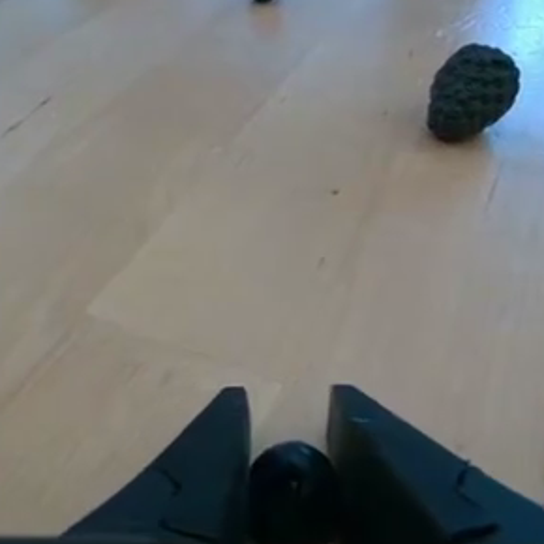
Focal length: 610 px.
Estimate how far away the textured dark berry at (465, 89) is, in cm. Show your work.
Actual size ~ 2.3 cm
Edge pixels: (442, 66), (496, 120)
Size in the image = sqrt((496 - 442)**2 + (120 - 66)**2) = 76 px
Depth = focal length * actual size / size in the image = 610 * 2.3 / 76 = 18.5 cm
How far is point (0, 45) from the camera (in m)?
0.231
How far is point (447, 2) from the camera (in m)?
0.259
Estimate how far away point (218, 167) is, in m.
0.172
